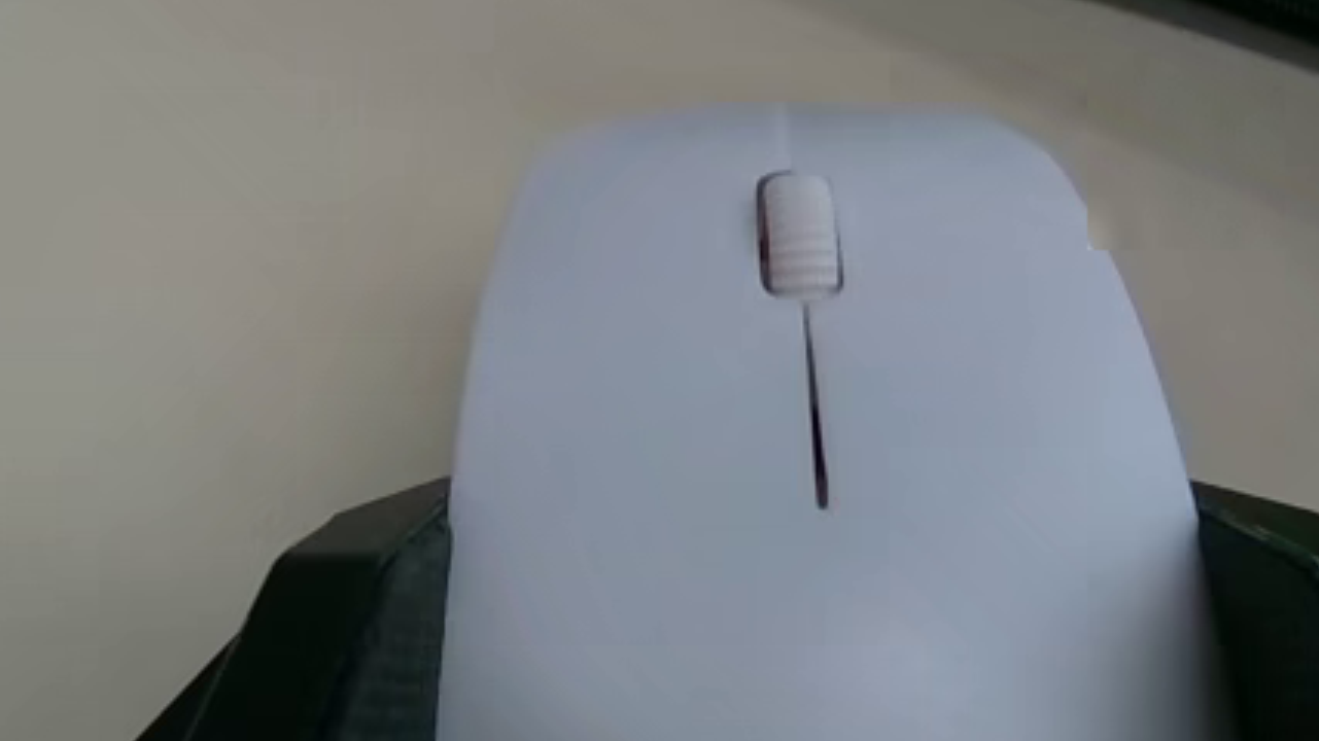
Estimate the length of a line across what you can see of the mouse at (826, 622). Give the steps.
Physical size ≈ 5.3 cm
Edge pixels: (446, 622), (1209, 622)
Apparent size = 1209 - 446 = 763 px
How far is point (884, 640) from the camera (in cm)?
8.0
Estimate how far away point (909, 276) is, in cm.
10.2
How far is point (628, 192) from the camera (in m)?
0.11
